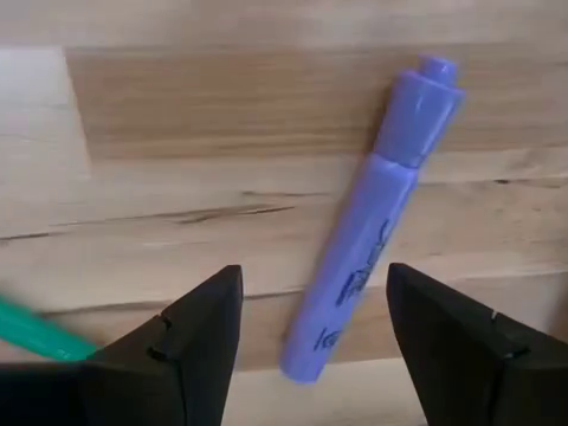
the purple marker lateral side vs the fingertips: Right.
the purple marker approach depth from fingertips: 2 cm.
